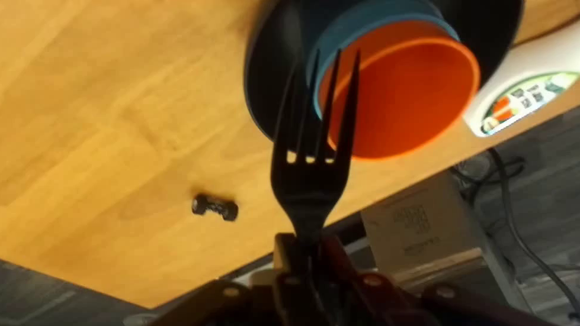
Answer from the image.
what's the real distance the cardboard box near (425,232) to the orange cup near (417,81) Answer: 123.4 centimeters.
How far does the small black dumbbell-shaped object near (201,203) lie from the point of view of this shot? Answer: 46.5 centimeters.
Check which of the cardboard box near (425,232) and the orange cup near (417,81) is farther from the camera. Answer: The cardboard box.
